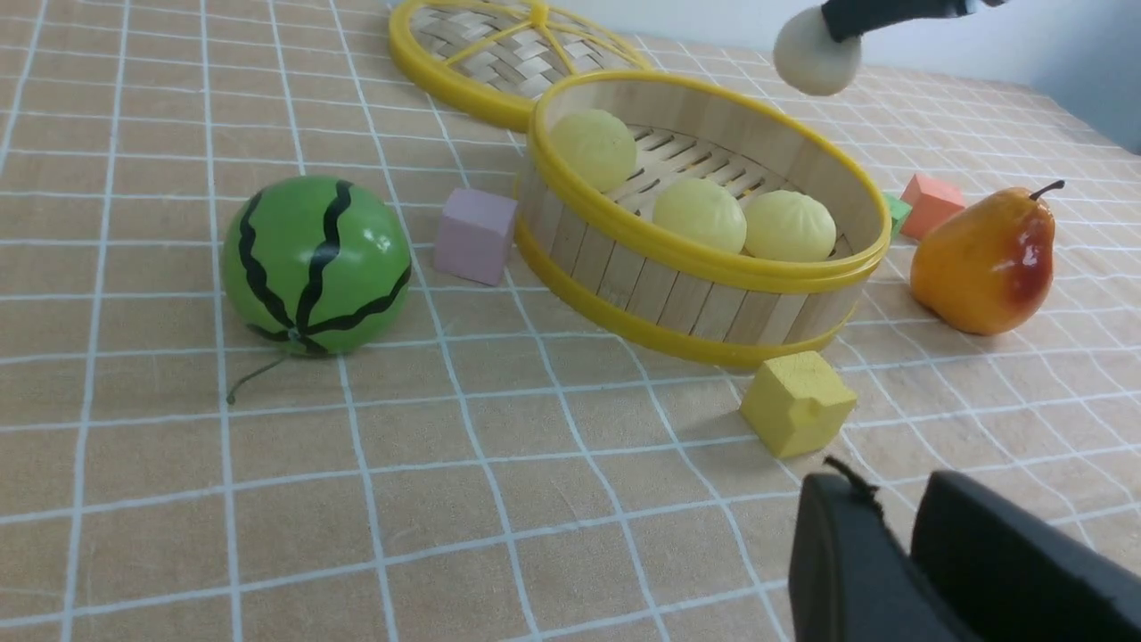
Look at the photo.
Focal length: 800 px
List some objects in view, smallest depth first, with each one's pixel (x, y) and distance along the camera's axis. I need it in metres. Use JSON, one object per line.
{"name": "green watermelon", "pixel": [312, 265], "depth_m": 0.317}
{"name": "yellow cube", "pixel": [797, 404], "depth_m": 0.366}
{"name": "round wooden basket", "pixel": [654, 288], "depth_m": 0.404}
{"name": "pink cube", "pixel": [475, 233], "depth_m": 0.411}
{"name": "brown pear", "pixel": [987, 269], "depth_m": 0.475}
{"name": "green block", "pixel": [899, 210], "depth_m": 0.546}
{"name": "pink cube", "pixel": [933, 201], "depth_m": 0.569}
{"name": "round wooden basket", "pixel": [490, 61], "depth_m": 0.596}

